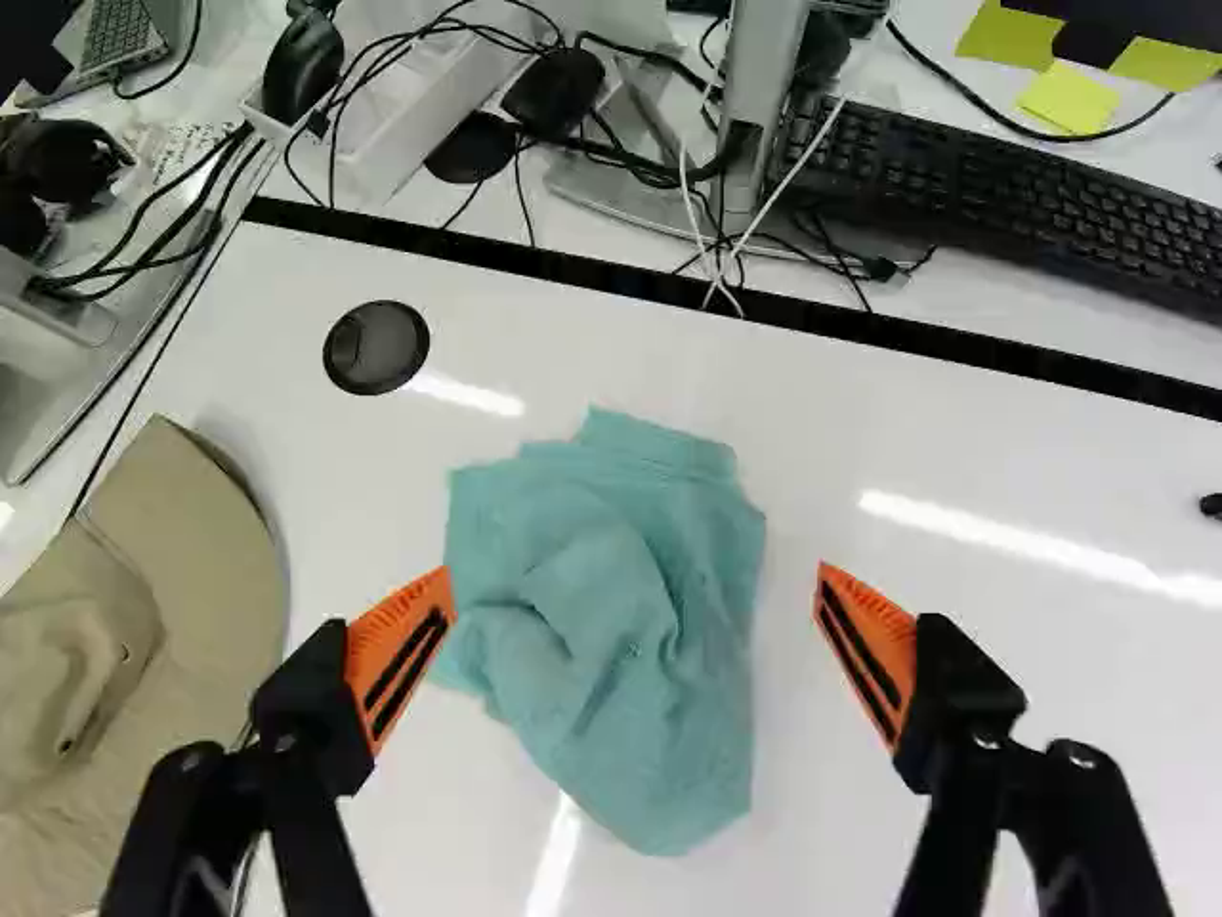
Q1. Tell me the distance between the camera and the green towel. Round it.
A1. Roughly 0.26 m

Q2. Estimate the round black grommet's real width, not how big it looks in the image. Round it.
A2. Roughly 0.09 m

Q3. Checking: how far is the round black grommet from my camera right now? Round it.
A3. Roughly 0.37 m

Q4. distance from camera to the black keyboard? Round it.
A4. Roughly 0.36 m

